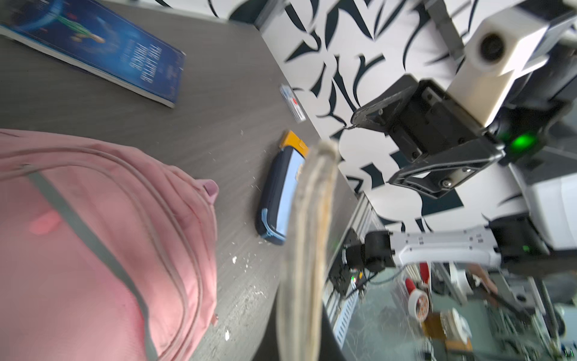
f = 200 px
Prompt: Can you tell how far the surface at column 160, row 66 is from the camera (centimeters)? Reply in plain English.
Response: From the lens, the surface at column 160, row 66 is about 39.4 cm away.

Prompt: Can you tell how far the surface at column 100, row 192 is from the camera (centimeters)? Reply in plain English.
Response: From the lens, the surface at column 100, row 192 is about 21.1 cm away.

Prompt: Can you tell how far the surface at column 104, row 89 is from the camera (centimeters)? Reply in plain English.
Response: From the lens, the surface at column 104, row 89 is about 32.4 cm away.

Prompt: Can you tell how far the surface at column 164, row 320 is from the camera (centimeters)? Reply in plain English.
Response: From the lens, the surface at column 164, row 320 is about 21.7 cm away.

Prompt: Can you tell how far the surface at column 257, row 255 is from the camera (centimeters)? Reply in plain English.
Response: From the lens, the surface at column 257, row 255 is about 40.7 cm away.

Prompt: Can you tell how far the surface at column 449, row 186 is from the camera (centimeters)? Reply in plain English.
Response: From the lens, the surface at column 449, row 186 is about 19.7 cm away.

